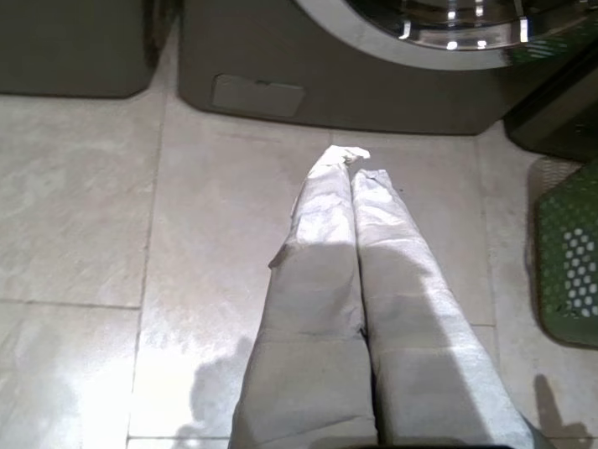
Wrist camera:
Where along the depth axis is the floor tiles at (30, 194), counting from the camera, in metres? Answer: 0.972 metres
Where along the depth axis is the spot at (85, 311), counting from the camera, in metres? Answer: 0.936 metres
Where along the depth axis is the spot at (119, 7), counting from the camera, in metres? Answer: 0.802 metres
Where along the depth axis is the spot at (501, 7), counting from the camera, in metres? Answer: 0.801 metres
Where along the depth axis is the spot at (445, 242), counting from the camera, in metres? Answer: 1.120 metres
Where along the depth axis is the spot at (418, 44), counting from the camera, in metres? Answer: 0.842 metres
